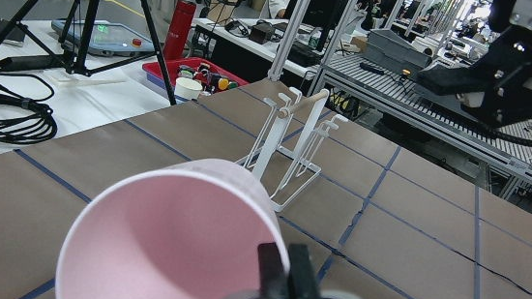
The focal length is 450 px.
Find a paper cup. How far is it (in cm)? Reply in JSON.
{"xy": [166, 243], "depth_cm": 21.3}
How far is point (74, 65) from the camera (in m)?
1.12
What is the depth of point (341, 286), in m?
0.68
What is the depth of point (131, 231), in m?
0.19
